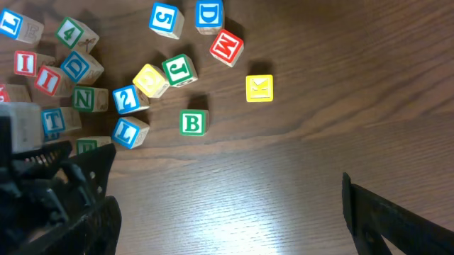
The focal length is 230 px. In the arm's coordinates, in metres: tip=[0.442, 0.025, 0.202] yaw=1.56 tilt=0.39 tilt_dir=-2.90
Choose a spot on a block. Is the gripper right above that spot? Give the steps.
Block: pixel (131, 129)
Going straight down, the gripper lands at: (241, 144)
Gap right in the image ~ -0.136 m
Gap up in the image ~ 0.021 m
Image right, in the arm's axes = (cos(yaw), sin(yaw)) = (cos(1.56), sin(1.56)) = (0.011, 1.000)
Image up, in the arm's axes = (-sin(yaw), cos(yaw)) = (-1.000, 0.011)
Move = gap right * image right + gap up * image up = -0.136 * (0.011, 1.000) + 0.021 * (-1.000, 0.011) = (-0.022, -0.136) m
Goal = tip + move = (0.442, 0.025) + (-0.022, -0.136) = (0.420, -0.111) m
Distance to move = sqrt((-0.022)**2 + (-0.136)**2) = 0.138 m
Lined up (within 0.02 m)? 0.138 >= 0.02, so no
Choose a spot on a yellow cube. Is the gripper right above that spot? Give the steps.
Yellow cube: pixel (259, 82)
Going straight down, the gripper lands at: (241, 144)
Gap right in the image ~ 0.020 m
Gap up in the image ~ 0.076 m
Image right, in the arm's axes = (cos(yaw), sin(yaw)) = (cos(1.56), sin(1.56)) = (0.011, 1.000)
Image up, in the arm's axes = (-sin(yaw), cos(yaw)) = (-1.000, 0.011)
Move = gap right * image right + gap up * image up = 0.020 * (0.011, 1.000) + 0.076 * (-1.000, 0.011) = (-0.076, 0.021) m
Goal = tip + move = (0.442, 0.025) + (-0.076, 0.021) = (0.366, 0.046) m
Distance to move = sqrt((-0.076)**2 + 0.021**2) = 0.079 m
Lined up (within 0.02 m)? 0.079 >= 0.02, so no
